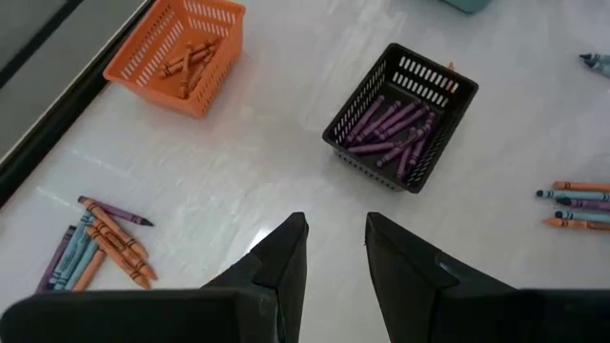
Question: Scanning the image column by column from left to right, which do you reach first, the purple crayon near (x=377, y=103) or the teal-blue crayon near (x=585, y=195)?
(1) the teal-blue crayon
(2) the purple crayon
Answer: 2

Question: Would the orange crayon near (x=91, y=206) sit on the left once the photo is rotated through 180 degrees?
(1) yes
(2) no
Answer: 2

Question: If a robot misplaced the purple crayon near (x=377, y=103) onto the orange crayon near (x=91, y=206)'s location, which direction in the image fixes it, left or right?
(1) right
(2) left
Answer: 1

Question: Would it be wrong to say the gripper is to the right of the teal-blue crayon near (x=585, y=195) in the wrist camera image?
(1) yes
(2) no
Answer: 1

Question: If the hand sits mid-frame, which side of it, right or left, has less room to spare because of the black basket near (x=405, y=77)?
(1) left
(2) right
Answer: 2

